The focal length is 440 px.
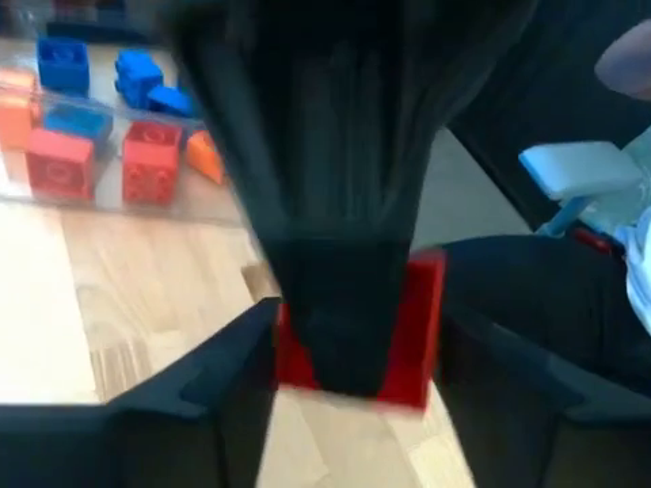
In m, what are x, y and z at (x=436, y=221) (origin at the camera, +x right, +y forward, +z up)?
(0.403, 1.620, 0.082)

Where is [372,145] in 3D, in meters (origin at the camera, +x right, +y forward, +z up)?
(0.007, 0.070, 0.016)

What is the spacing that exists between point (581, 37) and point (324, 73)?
6.132 feet

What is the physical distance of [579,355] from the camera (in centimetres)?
68.3

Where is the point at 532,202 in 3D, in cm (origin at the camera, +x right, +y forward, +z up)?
(83.7, 179.6, 16.8)

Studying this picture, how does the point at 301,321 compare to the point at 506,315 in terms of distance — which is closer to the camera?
the point at 301,321

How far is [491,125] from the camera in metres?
1.933

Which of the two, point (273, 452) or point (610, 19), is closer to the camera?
point (273, 452)

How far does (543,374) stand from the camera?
68 mm

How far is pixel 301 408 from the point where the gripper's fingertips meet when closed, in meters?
0.149

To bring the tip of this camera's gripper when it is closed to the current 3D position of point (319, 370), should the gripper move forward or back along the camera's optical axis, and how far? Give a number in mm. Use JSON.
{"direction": "back", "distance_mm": 20}

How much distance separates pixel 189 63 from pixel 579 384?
0.076 meters

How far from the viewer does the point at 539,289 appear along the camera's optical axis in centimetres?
69.3

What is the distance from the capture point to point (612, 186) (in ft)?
2.297

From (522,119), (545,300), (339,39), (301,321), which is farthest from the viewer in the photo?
(522,119)

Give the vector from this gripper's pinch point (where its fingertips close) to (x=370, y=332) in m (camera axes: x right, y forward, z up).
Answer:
(0.001, -0.025, 0.003)

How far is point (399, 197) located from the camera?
0.072m

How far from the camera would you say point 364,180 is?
7.2cm

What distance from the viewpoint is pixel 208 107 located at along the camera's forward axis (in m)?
0.070

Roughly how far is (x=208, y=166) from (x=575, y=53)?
1716 mm

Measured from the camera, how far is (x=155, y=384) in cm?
6.5

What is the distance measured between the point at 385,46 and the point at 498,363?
2.11 inches

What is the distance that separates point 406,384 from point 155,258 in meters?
0.212

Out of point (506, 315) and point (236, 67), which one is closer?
point (236, 67)

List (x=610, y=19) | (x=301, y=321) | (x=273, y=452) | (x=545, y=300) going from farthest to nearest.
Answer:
(x=610, y=19)
(x=545, y=300)
(x=273, y=452)
(x=301, y=321)

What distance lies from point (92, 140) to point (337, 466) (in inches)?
9.28

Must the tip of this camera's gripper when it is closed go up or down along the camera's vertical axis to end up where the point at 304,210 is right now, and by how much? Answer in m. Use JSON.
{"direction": "up", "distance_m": 0.026}
